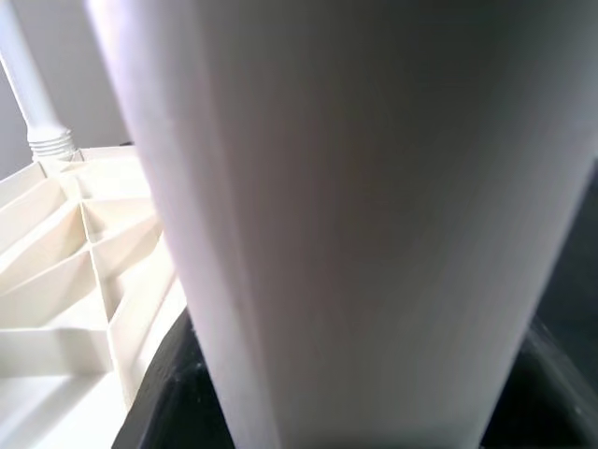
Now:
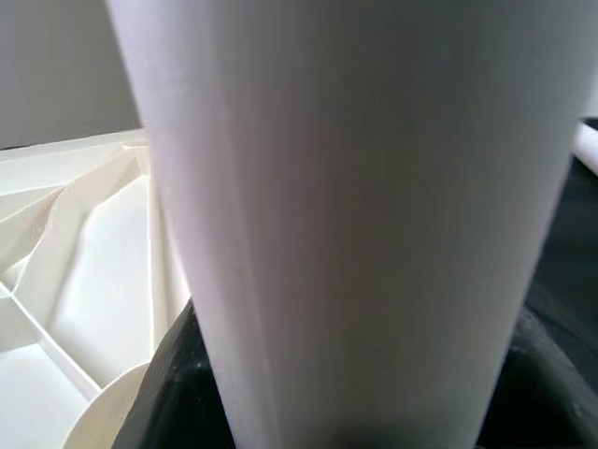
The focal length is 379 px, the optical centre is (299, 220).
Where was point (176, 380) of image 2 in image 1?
on the gripper
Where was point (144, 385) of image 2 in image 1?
on the gripper
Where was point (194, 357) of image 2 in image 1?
on the gripper
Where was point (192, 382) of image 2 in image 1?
on the gripper
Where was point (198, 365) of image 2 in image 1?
on the gripper
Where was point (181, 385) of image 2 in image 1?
on the gripper
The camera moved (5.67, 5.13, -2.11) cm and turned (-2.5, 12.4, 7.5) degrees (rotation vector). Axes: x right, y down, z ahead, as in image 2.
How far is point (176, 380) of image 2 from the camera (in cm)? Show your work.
Match in image 1: it moves with the camera, so can't triangulate
Depth by eye ≈ 6.0 cm
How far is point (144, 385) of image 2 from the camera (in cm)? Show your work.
Match in image 1: it moves with the camera, so can't triangulate
Depth by eye ≈ 6.2 cm
